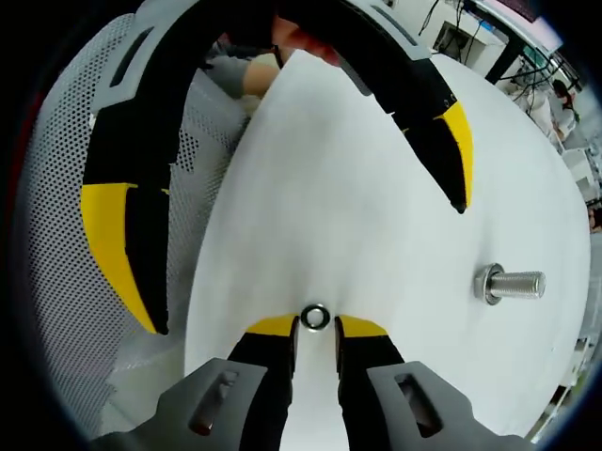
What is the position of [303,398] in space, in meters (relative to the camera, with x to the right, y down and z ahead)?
(-0.003, 0.128, 0.111)

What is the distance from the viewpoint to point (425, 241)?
0.129m

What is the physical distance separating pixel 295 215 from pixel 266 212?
21 millimetres

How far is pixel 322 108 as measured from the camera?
0.154 meters

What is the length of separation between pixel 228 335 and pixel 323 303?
73 millimetres

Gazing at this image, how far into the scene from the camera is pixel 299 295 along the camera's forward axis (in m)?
0.126

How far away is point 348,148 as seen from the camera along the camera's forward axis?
145 mm

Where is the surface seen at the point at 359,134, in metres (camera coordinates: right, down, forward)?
(0.043, -0.078, 0.147)

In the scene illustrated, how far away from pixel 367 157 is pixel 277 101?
100mm

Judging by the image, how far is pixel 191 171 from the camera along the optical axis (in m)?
0.130

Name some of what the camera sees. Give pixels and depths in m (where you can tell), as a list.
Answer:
- bolt (513, 281)
- washer (315, 318): 0.122 m
- table (329, 141): 0.147 m

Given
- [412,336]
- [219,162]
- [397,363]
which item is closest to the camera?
[397,363]

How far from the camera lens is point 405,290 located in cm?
12.4

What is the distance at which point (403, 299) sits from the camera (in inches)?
4.83

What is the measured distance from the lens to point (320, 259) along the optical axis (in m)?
0.130

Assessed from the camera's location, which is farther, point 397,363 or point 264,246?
point 264,246

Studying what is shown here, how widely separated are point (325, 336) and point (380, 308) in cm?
4.2

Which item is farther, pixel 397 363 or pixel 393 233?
pixel 393 233
